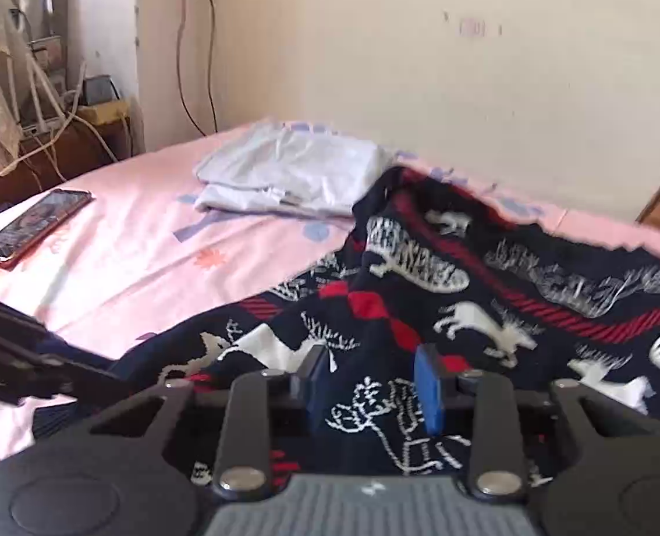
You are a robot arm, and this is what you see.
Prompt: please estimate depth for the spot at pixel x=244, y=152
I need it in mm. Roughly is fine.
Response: The spot at pixel x=244, y=152 sits about 558 millimeters away.

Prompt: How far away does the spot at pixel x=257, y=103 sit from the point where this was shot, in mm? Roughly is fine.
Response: Looks like 746 millimeters.

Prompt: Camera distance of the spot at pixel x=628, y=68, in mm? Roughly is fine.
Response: About 326 millimeters from the camera.

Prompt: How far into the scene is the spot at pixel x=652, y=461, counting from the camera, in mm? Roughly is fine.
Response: The camera is 49 millimeters from the spot at pixel x=652, y=461.

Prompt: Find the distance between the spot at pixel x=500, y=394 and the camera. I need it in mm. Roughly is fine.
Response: Its depth is about 82 millimeters.

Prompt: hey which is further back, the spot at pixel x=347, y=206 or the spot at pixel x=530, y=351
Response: My answer is the spot at pixel x=347, y=206.

